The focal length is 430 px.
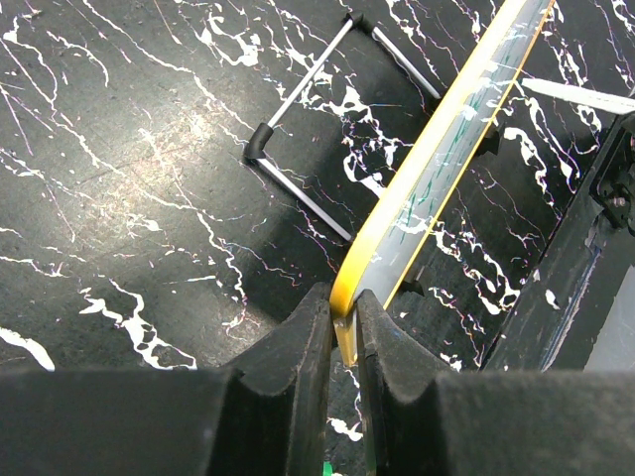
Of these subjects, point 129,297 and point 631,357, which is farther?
point 631,357

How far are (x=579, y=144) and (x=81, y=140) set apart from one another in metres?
0.463

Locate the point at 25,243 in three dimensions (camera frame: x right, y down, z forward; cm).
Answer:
(-16.0, 0.3, 24.6)

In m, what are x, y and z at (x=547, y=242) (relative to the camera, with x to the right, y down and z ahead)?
(0.232, 0.004, 0.415)

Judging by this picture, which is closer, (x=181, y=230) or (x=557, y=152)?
(x=181, y=230)

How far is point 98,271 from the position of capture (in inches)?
10.19

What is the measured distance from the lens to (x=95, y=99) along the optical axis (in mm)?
263

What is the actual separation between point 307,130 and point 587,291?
1.142 feet

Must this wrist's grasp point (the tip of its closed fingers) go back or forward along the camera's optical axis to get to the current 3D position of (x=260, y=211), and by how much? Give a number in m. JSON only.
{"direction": "forward", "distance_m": 0.150}

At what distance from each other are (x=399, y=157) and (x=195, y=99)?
0.160 metres

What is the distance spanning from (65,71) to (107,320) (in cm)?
14.7

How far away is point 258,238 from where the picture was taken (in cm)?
29.8

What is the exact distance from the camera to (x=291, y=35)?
0.315m

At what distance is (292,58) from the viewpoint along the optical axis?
314mm

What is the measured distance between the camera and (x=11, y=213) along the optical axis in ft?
0.801

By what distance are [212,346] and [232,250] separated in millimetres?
64

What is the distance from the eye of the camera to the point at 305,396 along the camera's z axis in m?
0.073

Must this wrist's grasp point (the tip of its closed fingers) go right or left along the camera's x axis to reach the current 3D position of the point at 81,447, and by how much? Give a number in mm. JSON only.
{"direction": "left", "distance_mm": 26}

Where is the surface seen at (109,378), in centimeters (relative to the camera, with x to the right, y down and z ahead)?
(-1.6, 1.1, 3.5)

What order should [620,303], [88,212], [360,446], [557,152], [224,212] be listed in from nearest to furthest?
1. [88,212]
2. [224,212]
3. [360,446]
4. [557,152]
5. [620,303]

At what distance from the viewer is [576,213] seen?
435 mm

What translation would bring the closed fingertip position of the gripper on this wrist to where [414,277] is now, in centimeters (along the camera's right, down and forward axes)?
(7.1, 1.3, 19.8)

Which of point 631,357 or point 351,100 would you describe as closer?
point 351,100

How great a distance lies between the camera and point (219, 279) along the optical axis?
0.940 ft

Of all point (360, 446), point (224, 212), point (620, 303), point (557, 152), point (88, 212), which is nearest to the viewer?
point (88, 212)

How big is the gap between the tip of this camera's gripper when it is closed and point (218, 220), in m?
0.160

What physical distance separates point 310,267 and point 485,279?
0.567ft
